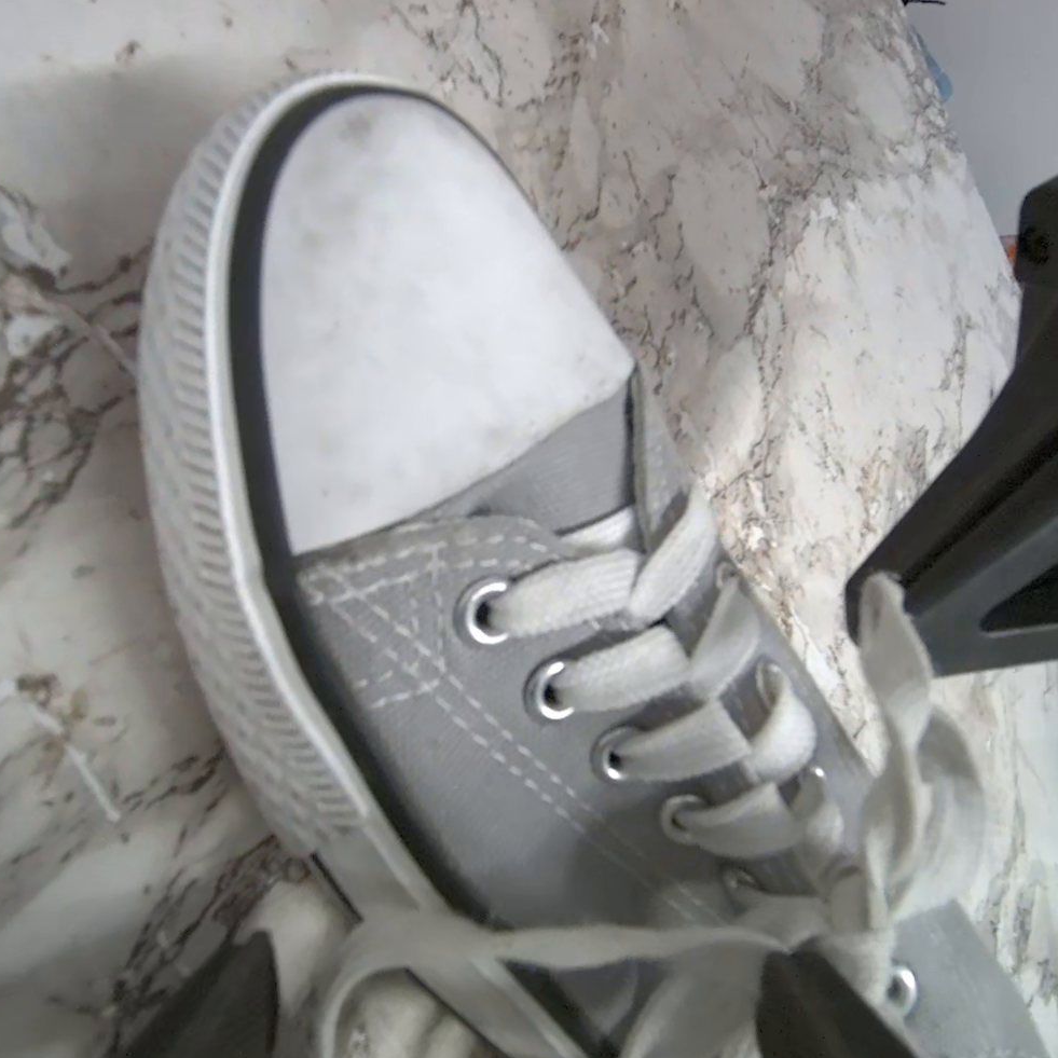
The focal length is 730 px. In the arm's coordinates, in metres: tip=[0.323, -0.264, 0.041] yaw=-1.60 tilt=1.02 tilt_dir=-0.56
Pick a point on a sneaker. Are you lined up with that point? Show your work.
Sneaker: pixel (523, 718)
Where the gripper would land if lowered vertically: (493, 979)
Gap right in the image ≈ -0.001 m
Gap up in the image ≈ 0.032 m
Image right, in the arm's axes = (cos(yaw), sin(yaw)) = (cos(-1.60), sin(-1.60)) = (-0.029, -1.000)
Image up, in the arm's axes = (-sin(yaw), cos(yaw)) = (1.000, -0.029)
Move = gap right × image right + gap up × image up = -0.001 × (-0.029, -1.000) + 0.032 × (1.000, -0.029) = (0.032, 0.000) m
New position = tip + move = (0.323, -0.264) + (0.032, 0.000) = (0.355, -0.264) m
Length of the move = √(0.032² + 0.000²) = 0.032 m
Lined up (within 0.02 m)? 0.032 ≥ 0.02, so no
